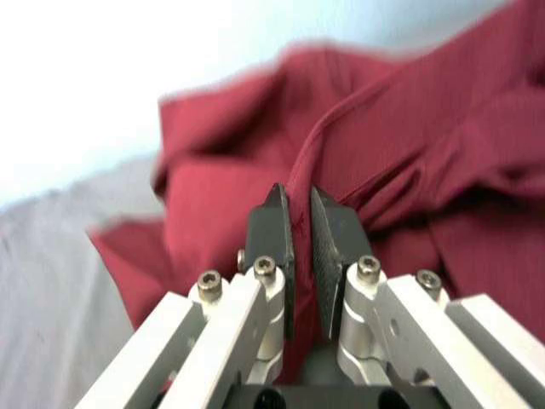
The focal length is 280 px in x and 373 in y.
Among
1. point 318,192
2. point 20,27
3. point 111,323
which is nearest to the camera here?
point 318,192

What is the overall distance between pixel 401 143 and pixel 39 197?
0.566 m

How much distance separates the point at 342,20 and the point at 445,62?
0.352 metres

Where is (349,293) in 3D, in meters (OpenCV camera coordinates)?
(0.026, 0.021, 0.089)

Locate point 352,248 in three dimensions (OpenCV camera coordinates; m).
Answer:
(0.029, 0.011, 0.096)

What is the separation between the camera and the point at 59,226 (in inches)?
13.15

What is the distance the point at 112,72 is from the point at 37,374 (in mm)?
348

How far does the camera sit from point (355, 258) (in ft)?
0.303

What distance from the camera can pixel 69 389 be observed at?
0.180m

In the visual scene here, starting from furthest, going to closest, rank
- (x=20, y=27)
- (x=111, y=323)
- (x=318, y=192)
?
(x=20, y=27)
(x=111, y=323)
(x=318, y=192)

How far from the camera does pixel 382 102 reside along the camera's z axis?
161 mm

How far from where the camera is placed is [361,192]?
15.6cm

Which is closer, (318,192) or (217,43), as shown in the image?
(318,192)

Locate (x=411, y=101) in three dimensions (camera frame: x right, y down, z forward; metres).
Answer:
(0.083, -0.046, 0.161)

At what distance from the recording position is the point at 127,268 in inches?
6.19

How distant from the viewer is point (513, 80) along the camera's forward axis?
160mm

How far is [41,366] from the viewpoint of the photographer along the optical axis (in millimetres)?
199

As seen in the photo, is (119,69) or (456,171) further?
(119,69)

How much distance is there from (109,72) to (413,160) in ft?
1.473

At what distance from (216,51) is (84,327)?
1.156 feet

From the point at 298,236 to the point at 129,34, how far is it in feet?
1.370

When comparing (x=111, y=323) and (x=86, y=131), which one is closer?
(x=111, y=323)

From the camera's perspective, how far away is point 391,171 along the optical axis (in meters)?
0.158
